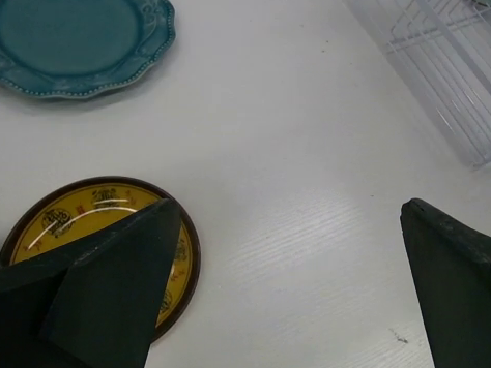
(1) left or right for the small yellow patterned plate located at (76,221)
(A) left (B) right
Solution: A
(2) What distance is the small yellow patterned plate located at (76,221) from the camera at?
(A) 505 mm (B) 337 mm (C) 756 mm (D) 1132 mm
Solution: B
